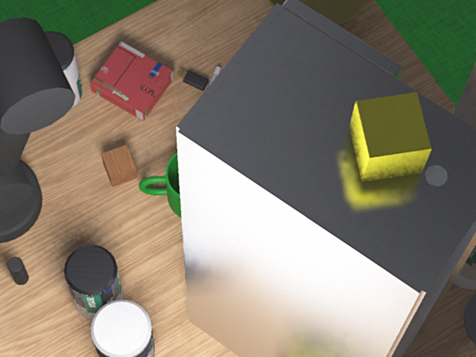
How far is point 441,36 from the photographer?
2.871 meters

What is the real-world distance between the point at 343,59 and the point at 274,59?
2.45 inches

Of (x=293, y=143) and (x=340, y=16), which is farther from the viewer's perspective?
(x=340, y=16)

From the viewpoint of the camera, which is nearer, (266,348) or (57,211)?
(266,348)

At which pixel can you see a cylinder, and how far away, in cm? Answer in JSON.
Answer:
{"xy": [18, 271], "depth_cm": 159.5}

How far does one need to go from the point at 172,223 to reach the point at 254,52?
0.608 metres

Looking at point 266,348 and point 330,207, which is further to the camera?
point 266,348

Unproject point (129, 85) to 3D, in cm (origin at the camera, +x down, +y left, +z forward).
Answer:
(-13.1, 15.3, 173.4)

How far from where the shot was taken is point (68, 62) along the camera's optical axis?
164.1 centimetres

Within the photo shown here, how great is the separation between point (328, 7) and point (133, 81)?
1.025ft

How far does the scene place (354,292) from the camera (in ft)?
3.705

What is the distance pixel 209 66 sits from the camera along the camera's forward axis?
1.779 meters

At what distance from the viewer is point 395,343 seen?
1.186 metres

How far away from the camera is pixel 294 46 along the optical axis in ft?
3.660

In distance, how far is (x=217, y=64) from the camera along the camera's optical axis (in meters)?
1.780

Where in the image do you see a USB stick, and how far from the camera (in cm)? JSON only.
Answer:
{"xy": [193, 79], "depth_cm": 175.9}

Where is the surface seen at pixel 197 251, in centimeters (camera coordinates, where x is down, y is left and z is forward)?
(7.9, 4.4, 134.1)

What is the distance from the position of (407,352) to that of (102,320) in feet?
1.333

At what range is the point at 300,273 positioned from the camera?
118.1 cm
